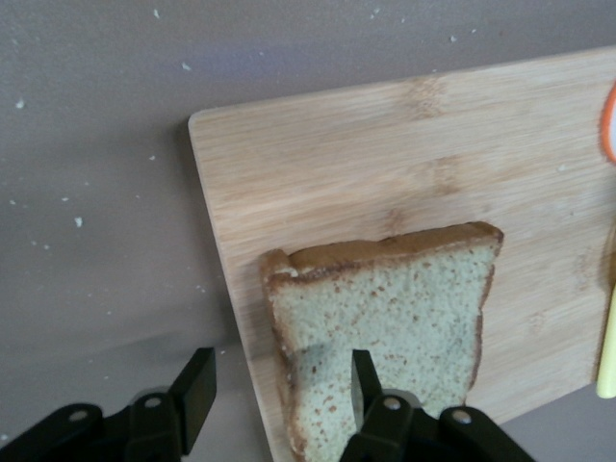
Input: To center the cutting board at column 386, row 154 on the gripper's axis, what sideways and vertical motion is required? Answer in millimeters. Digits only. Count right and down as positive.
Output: (44, -93)
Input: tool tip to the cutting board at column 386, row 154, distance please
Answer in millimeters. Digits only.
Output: 104
